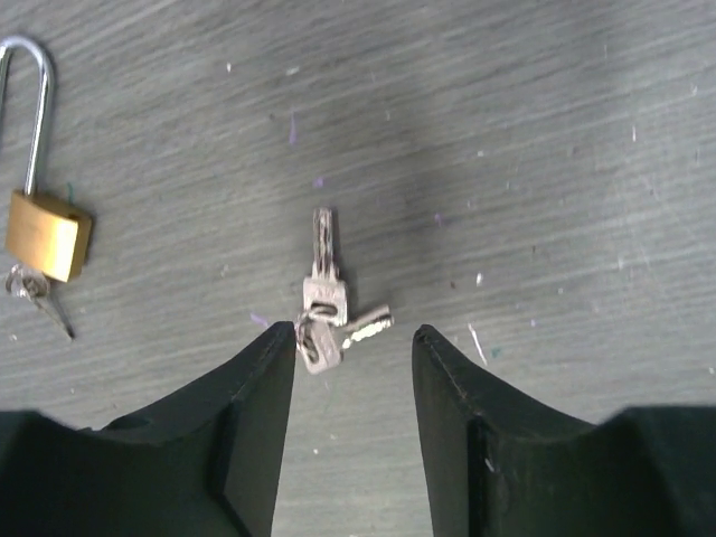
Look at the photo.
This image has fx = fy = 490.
The small key at (35, 289) has a depth from the camera of 20.4 centimetres.
The distance between the camera and the spot at pixel (394, 402) comes out to 18.7 centimetres.
Along the camera's viewing axis, the spot at pixel (463, 291) is 16.6 centimetres out.
The range from the camera to the spot at pixel (437, 21) is 14.0 centimetres.
The depth of the spot at pixel (214, 250) is 18.1 centimetres.
